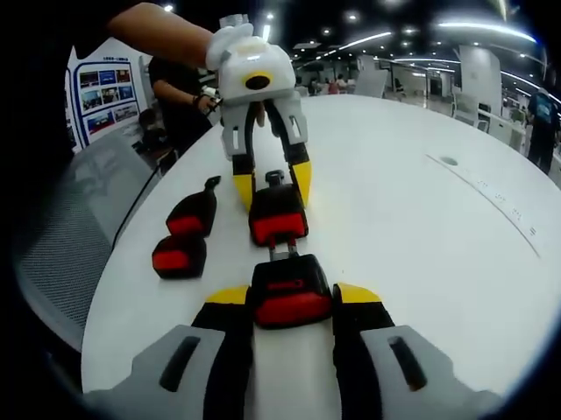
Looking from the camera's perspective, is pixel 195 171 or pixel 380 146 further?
pixel 195 171

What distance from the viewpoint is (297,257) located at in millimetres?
129

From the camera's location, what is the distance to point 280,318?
0.096m

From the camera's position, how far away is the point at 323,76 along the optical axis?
4.519 m

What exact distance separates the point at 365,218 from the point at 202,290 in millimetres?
168

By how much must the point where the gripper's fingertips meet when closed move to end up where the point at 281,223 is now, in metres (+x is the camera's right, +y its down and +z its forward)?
(-0.008, -0.048, 0.031)

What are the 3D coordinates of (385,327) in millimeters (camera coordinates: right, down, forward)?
(41, 50, 56)

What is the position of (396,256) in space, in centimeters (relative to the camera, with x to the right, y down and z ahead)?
(9.1, 4.1, 13.0)

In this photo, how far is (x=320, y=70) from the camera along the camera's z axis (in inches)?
175.87

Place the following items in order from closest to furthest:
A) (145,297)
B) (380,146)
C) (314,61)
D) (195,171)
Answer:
(145,297) < (380,146) < (195,171) < (314,61)

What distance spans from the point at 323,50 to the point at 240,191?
21.232 feet

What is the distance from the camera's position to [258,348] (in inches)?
3.68

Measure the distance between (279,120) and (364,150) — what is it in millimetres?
190

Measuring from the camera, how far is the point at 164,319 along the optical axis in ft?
0.368

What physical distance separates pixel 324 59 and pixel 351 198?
626.4 centimetres

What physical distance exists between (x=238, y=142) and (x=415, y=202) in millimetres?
209

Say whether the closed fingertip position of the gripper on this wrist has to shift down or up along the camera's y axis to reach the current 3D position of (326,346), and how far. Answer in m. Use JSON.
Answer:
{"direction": "down", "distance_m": 0.024}

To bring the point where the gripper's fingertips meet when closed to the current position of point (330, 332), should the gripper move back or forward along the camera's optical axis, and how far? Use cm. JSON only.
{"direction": "back", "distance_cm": 2.9}

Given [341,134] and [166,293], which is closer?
[166,293]

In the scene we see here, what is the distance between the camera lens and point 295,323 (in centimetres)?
9.7

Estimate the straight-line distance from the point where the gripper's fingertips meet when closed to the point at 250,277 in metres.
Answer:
0.038

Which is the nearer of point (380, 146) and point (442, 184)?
point (442, 184)

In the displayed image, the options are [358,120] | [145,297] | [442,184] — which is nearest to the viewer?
[145,297]

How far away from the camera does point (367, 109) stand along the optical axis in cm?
67.1

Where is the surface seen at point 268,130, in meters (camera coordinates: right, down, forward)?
(-0.055, -0.242, 0.551)

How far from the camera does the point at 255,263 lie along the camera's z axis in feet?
0.504
